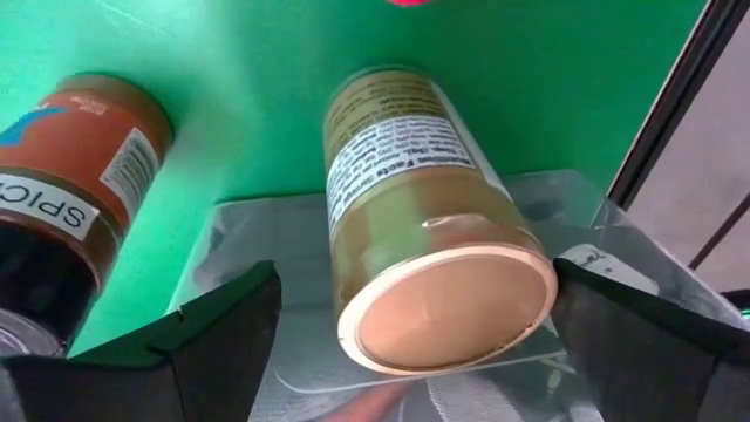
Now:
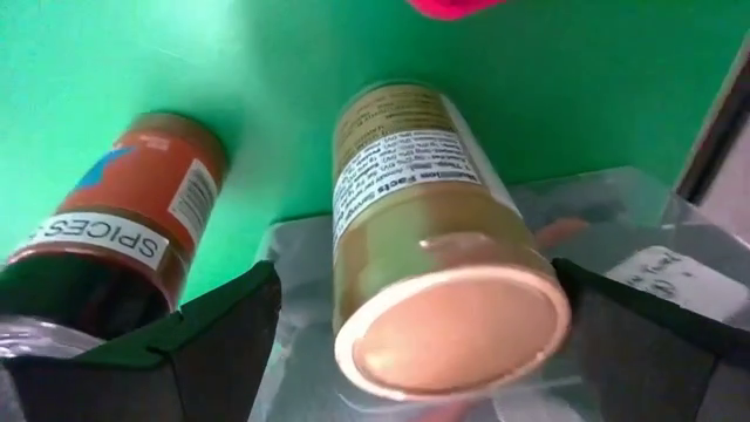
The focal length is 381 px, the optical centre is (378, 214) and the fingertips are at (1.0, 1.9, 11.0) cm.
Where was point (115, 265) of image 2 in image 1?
[32, 233]
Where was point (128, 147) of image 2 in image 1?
[56, 107]
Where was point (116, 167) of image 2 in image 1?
[40, 127]
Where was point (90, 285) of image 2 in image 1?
[4, 254]
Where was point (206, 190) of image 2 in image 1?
[146, 161]
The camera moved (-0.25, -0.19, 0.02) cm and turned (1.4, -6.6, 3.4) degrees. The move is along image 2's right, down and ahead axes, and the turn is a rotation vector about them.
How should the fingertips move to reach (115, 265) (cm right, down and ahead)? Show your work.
Same point in image 1: (32, 233)
Lens distortion: small
With the camera's turn undone = (32, 233) rotated by (-1.4, 6.6, -3.4) degrees = (106, 258)
Parallax in x = 106 - 115 = -9 px, too small to triangulate
Estimated depth: about 10.2 cm
Right of the camera = (x - centre x) * depth / focal length = (115 - 378) * 10.2 / 381 = -7.0 cm
Down from the camera = (y - centre y) * depth / focal length = (265 - 214) * 10.2 / 381 = 1.4 cm
Offset = (right, down, depth) - fingertips = (-7.0, 1.4, 10.2) - (1.0, 1.9, 11.0) = (-8.0, -0.5, -0.8) cm
Would the fingertips close on that exact spot? no
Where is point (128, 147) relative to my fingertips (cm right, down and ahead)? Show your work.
Same point in image 1: (56, 107)
Lens distortion: small
With the camera's turn undone = (56, 107) rotated by (-1.4, 6.6, -3.4) degrees = (122, 142)
Parallax in x = 122 - 128 = -6 px, too small to triangulate
Estimated depth: about 13.7 cm
Right of the camera = (x - centre x) * depth / focal length = (128 - 378) * 13.7 / 381 = -9.0 cm
Down from the camera = (y - centre y) * depth / focal length = (147 - 214) * 13.7 / 381 = -2.4 cm
Offset = (right, down, depth) - fingertips = (-9.0, -2.4, 13.7) - (1.0, 1.9, 11.0) = (-10.0, -4.3, 2.7) cm
Would the fingertips close on that exact spot? no
